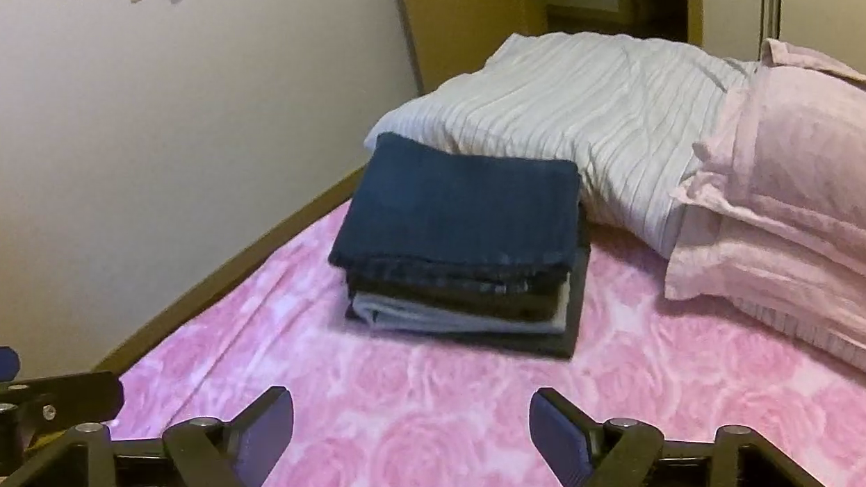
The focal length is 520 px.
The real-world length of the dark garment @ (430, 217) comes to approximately 27.9 cm.
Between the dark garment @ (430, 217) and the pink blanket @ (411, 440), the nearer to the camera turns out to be the pink blanket.
